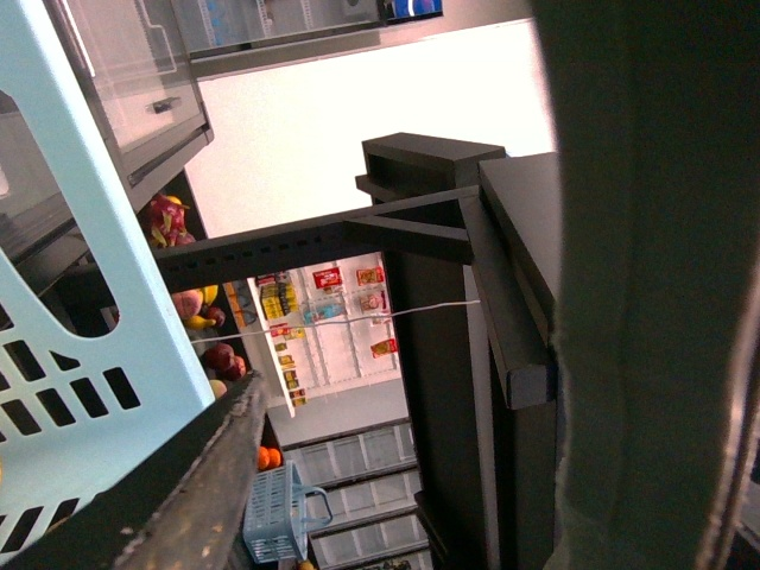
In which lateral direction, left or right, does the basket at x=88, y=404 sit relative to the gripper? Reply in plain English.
Looks like left.
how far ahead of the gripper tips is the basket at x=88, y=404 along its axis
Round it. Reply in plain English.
Still 0.09 metres.
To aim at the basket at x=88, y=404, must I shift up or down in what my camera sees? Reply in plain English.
Down.
